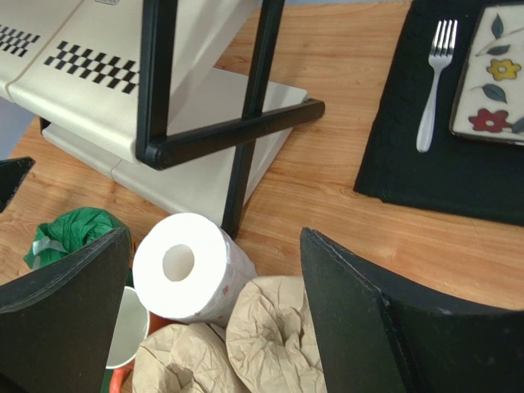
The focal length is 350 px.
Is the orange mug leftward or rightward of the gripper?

left

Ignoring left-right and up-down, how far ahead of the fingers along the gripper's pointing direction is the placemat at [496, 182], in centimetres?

16.9

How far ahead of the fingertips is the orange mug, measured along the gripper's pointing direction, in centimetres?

6.0

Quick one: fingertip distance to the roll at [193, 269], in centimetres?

20.6

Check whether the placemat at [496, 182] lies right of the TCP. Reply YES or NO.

YES

